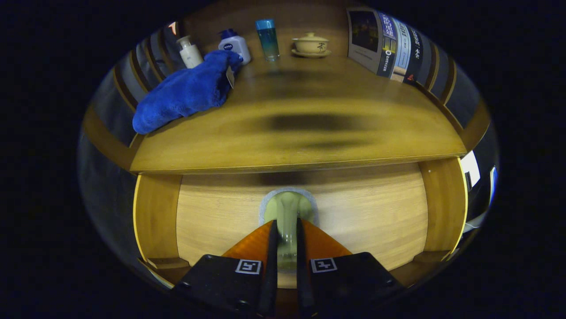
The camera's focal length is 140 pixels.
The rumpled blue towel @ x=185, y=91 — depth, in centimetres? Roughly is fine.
11 centimetres
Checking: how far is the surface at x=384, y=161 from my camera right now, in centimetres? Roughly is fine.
10 centimetres
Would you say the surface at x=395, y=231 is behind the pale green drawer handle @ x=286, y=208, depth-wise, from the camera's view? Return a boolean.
True
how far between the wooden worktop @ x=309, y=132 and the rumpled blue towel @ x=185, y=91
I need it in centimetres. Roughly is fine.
14 centimetres
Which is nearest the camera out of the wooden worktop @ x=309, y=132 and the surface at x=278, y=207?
The wooden worktop @ x=309, y=132
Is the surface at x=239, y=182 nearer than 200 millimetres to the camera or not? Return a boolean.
False
